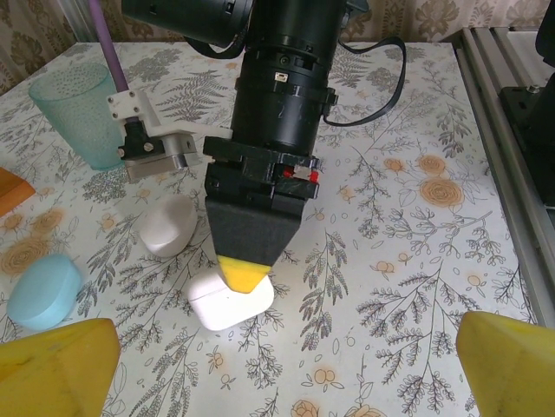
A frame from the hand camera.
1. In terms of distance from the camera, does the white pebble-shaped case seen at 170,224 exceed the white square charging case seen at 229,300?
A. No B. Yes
B
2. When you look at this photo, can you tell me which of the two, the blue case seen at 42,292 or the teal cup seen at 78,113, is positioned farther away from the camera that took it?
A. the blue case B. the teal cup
B
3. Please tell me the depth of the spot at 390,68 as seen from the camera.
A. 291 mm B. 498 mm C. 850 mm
B
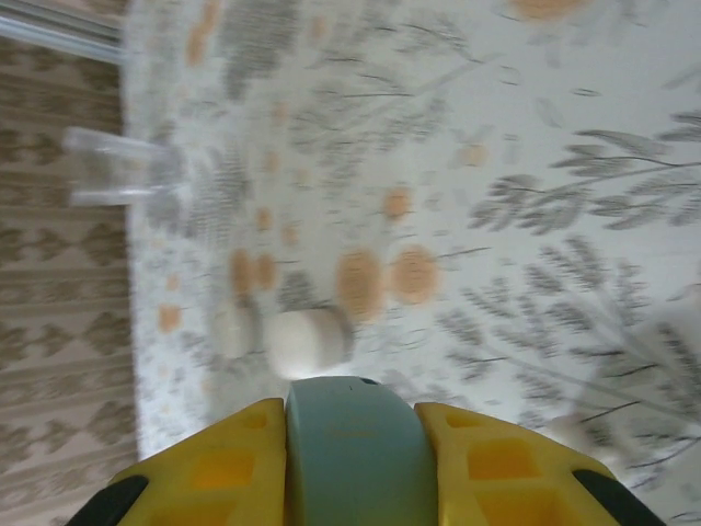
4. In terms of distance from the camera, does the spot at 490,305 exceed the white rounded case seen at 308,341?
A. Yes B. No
B
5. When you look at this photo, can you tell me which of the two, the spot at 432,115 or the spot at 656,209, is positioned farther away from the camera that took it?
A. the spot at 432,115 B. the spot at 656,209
A
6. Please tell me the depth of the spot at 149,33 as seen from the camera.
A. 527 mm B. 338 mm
A
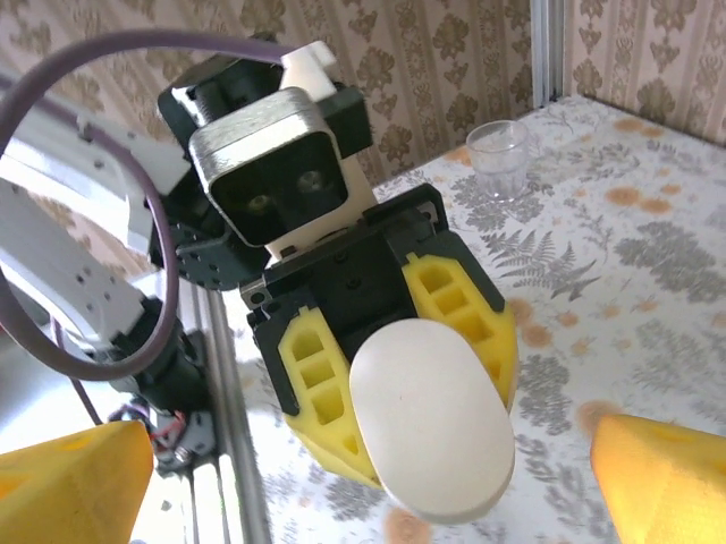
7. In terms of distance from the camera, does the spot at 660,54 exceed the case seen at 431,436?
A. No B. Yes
B
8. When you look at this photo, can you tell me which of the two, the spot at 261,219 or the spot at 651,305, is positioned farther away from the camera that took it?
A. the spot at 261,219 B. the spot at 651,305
B
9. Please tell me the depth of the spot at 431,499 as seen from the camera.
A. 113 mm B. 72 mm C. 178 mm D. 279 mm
A
